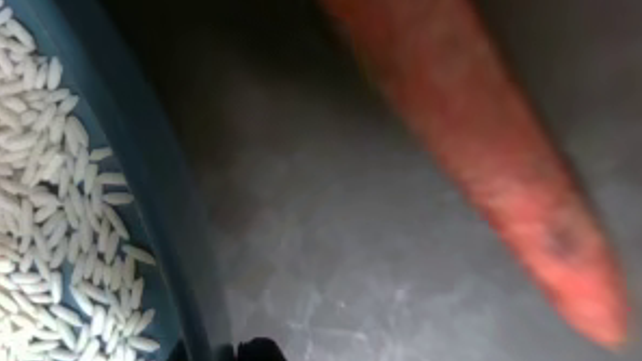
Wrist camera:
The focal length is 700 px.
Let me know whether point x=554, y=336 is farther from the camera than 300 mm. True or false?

false

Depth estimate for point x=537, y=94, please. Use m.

about 0.168 m

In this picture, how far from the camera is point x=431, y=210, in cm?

about 17.4 cm

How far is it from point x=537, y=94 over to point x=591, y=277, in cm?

about 4.2 cm

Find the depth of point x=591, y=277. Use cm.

about 15.9 cm

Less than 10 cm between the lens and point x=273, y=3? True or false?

false

